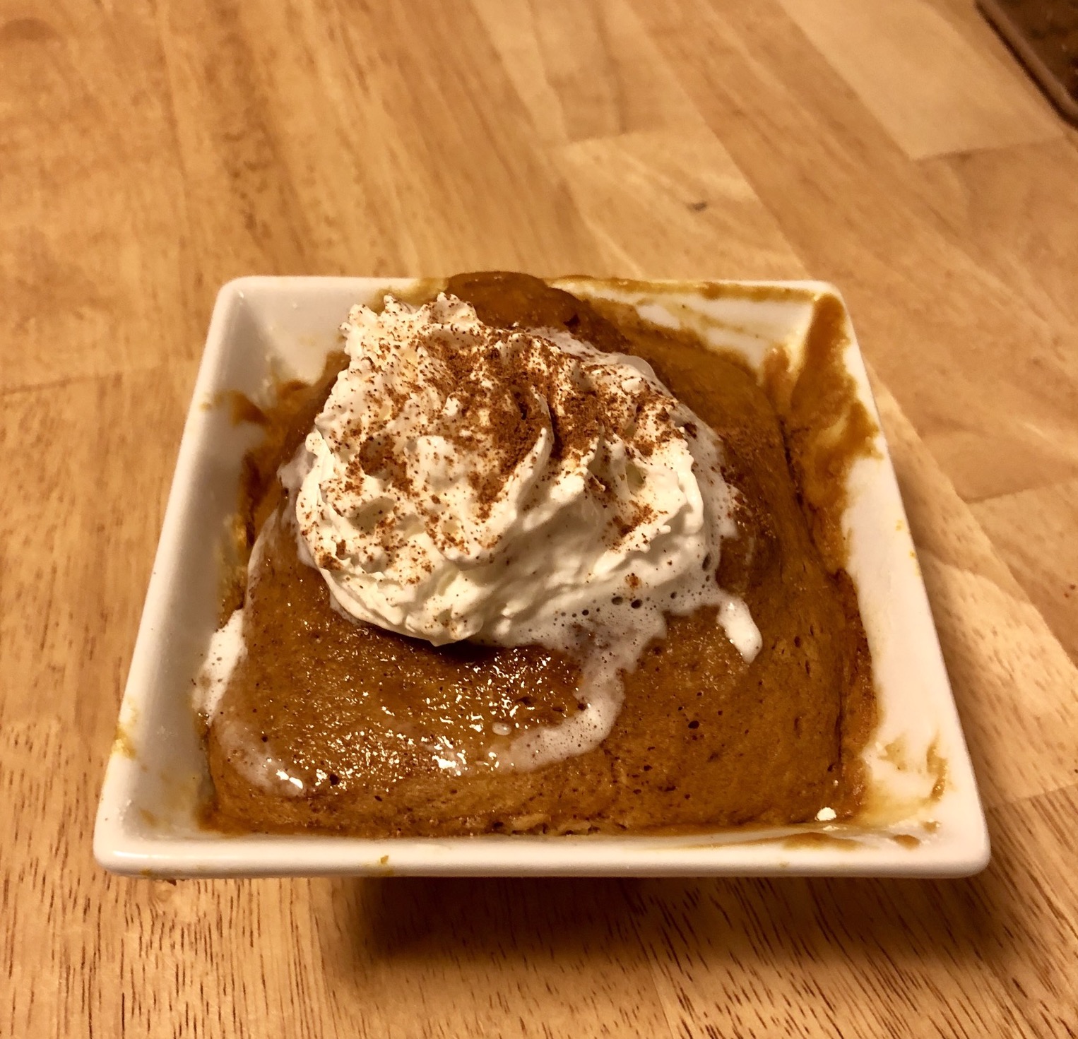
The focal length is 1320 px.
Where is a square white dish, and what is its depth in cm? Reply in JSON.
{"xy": [184, 626], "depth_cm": 18.8}
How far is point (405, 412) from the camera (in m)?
0.180
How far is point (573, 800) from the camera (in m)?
0.181
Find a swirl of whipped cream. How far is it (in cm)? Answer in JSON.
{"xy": [509, 485], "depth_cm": 17.5}
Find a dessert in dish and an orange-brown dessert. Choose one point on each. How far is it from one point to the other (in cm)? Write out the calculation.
Dessert in dish: pixel (538, 588), depth ~ 18.2 cm
Orange-brown dessert: pixel (682, 690), depth ~ 18.6 cm
Offset across the image ~ 2.5 cm
Depth offset = 18.6 - 18.2 = 0.4 cm
Straight-line distance = sqrt(offset across the image**2 + depth offset**2) = sqrt(2.5**2 + 0.4**2) = 2.5 cm
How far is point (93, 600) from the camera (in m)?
0.234
